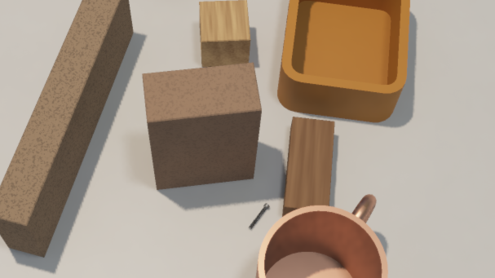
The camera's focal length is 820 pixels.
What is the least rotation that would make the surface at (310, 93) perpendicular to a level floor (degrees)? 0°
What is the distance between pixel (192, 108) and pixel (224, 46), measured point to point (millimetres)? 138 millimeters
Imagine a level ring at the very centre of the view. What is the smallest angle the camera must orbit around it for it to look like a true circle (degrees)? 27°
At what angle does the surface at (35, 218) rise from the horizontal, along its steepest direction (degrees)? 90°
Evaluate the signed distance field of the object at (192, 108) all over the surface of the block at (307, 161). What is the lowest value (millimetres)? 26 millimeters
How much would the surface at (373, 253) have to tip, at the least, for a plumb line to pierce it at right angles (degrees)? 89°
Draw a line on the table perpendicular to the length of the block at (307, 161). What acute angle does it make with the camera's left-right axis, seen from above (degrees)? 1°
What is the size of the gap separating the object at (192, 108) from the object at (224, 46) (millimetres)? 69 millimeters
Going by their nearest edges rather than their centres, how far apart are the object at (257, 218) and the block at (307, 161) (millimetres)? 10 millimeters
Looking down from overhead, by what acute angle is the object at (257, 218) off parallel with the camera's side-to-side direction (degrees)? 55°
